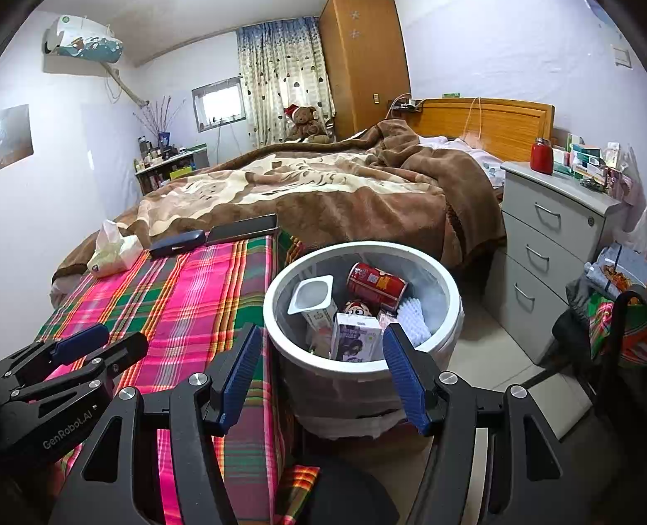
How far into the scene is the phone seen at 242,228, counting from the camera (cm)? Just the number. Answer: 51.7
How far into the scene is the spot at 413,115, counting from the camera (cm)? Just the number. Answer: 163.5
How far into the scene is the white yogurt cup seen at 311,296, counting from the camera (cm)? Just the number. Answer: 35.2
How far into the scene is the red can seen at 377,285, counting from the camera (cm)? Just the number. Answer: 36.1
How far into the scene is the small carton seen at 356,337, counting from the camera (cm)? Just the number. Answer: 27.5
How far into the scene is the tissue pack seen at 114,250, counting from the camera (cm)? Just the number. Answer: 44.6
